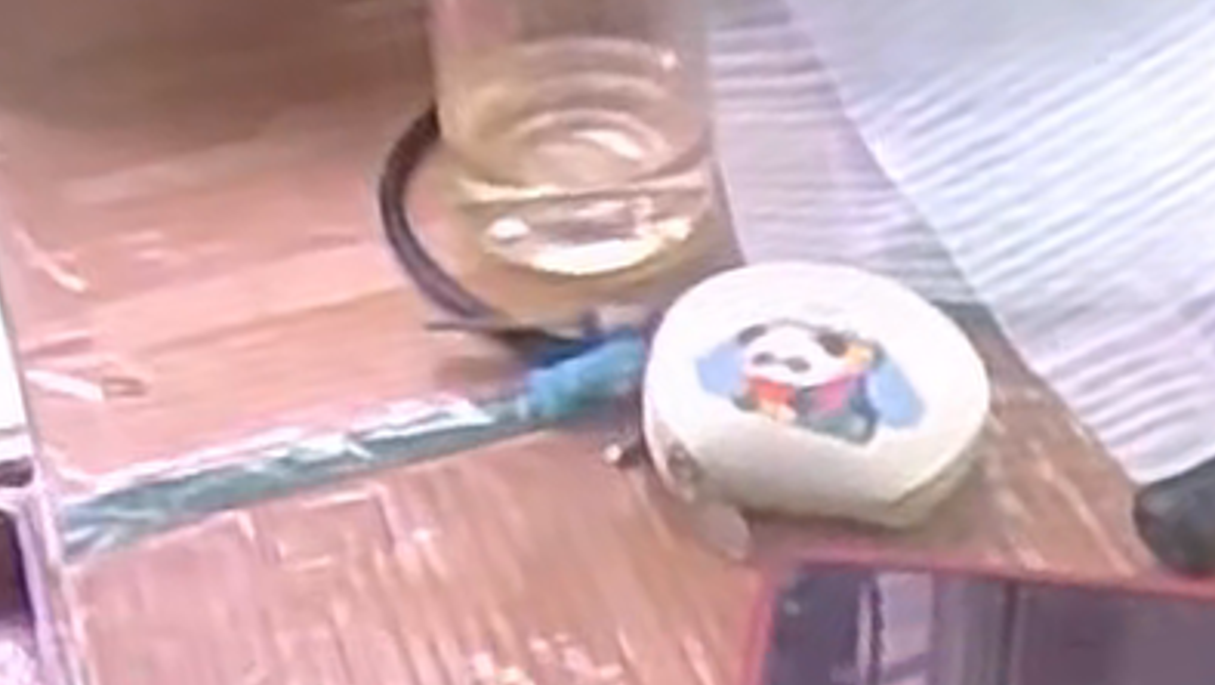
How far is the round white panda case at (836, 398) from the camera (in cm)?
57.2
